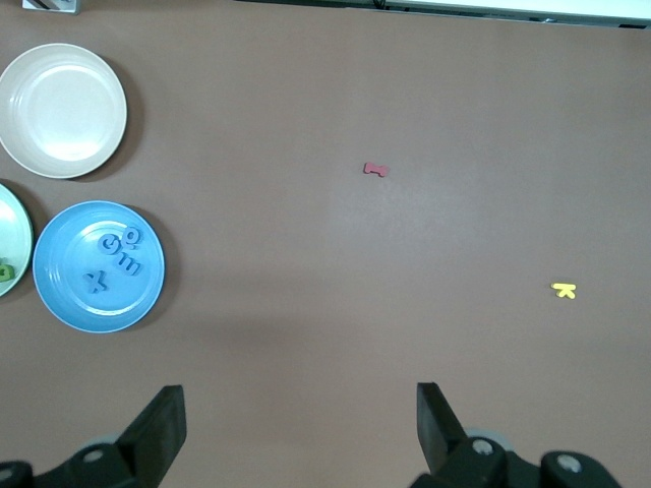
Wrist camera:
### What's the camera's distance to pixel [126, 99] (mm)? Format: JSON
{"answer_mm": 602}

### If I'm looking through this camera, how far away is pixel [334, 109] (mm)? Format: JSON
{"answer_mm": 598}

### Roughly how far is pixel [123, 48] from pixel [114, 195] in the actual scene (mm)? Format: JSON
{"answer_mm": 227}

